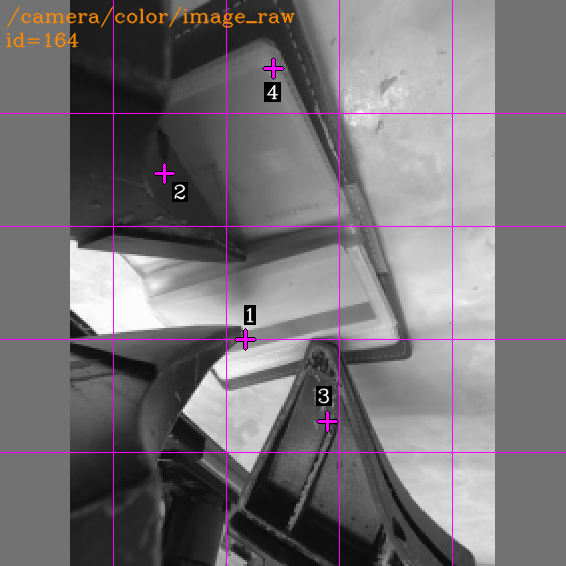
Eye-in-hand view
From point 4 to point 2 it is 50 mm.
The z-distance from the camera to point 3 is 161 mm.
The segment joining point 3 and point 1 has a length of 54 mm.
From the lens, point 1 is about 185 mm away.
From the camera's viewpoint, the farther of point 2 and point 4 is point 4.
